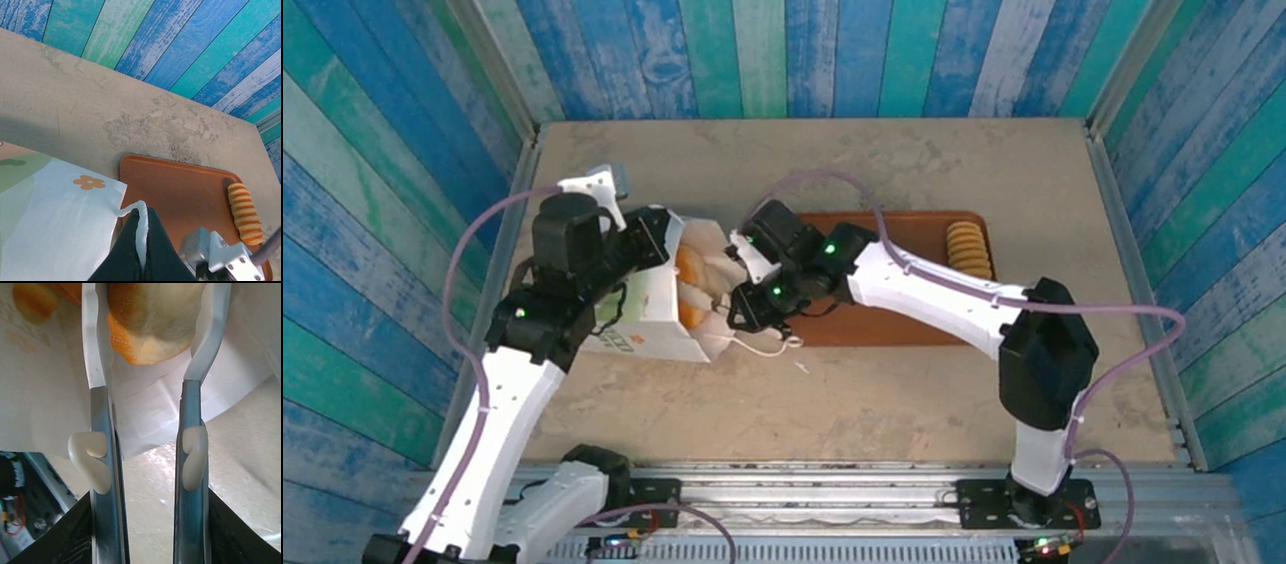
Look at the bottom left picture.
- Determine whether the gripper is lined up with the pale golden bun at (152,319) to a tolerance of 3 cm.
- No
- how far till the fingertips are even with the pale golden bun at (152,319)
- Close to 3.0 in.
